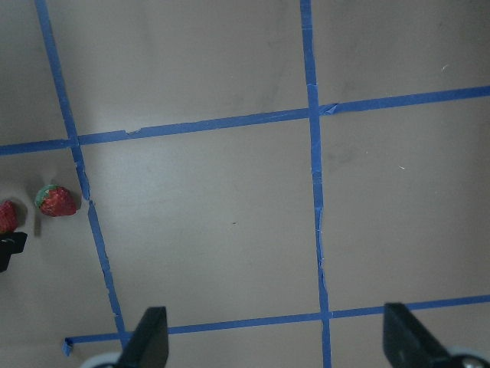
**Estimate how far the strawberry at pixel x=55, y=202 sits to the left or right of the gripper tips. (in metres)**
Laterally, the strawberry at pixel x=55, y=202 lies away from the gripper tips by 0.20 metres left.

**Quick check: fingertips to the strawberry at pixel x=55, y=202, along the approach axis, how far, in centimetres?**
The forward distance from the fingertips along the gripper's pointing direction to the strawberry at pixel x=55, y=202 is 19 centimetres.

